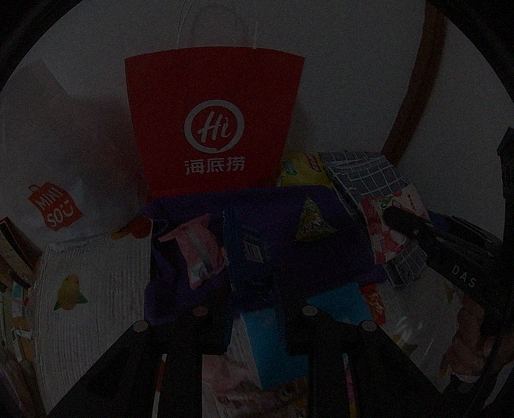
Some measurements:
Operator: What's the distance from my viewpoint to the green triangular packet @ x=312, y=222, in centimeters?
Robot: roughly 30.6 cm
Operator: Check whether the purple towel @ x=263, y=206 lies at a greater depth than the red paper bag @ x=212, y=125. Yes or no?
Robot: yes
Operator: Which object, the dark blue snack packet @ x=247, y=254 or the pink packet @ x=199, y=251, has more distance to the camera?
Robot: the pink packet
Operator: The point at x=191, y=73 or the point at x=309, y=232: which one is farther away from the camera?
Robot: the point at x=309, y=232
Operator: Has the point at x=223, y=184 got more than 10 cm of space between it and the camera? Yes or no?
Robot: yes
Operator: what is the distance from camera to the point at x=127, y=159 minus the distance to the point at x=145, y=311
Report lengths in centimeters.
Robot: roughly 8.5 cm
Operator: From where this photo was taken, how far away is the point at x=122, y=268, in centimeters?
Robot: roughly 25.4 cm
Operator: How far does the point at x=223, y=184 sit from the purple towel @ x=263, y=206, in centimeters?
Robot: roughly 8.4 cm
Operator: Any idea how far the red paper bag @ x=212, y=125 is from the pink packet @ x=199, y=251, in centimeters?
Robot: roughly 16.9 cm
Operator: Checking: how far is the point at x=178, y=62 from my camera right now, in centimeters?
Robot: roughly 15.9 cm
